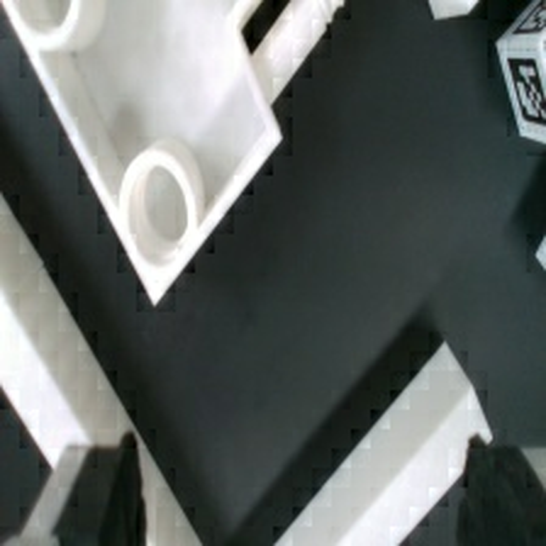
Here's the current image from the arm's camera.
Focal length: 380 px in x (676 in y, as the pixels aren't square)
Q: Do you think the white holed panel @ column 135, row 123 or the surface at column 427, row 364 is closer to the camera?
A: The white holed panel @ column 135, row 123 sits closer.
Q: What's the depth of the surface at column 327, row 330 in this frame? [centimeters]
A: It's 20.9cm away.
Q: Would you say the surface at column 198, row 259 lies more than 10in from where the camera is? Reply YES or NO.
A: NO
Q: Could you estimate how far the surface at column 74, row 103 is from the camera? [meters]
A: 0.164m, roughly.
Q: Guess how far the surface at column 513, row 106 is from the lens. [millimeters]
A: Depth: 192mm.
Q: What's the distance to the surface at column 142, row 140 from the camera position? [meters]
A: 0.185m.
